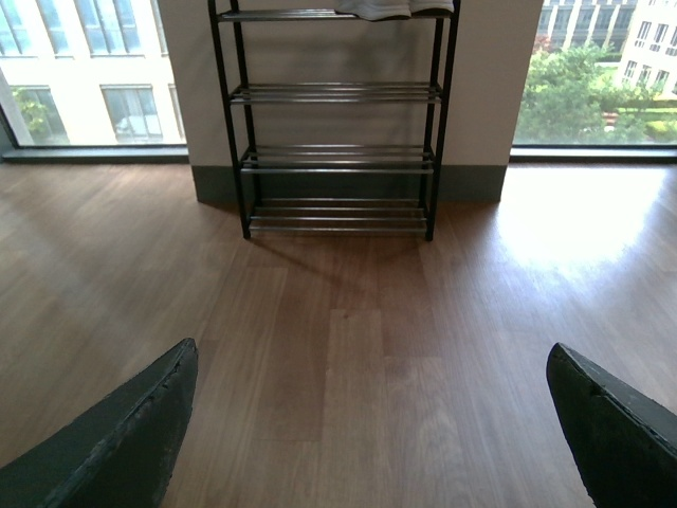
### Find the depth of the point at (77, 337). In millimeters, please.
approximately 791 millimeters

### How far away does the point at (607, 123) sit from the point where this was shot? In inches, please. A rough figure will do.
approximately 60 inches

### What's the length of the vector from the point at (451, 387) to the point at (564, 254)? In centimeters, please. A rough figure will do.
approximately 55 centimeters

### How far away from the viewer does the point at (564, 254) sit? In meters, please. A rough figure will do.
approximately 1.03 meters

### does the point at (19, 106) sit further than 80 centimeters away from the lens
yes

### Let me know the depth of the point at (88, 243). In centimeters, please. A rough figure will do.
approximately 107 centimeters

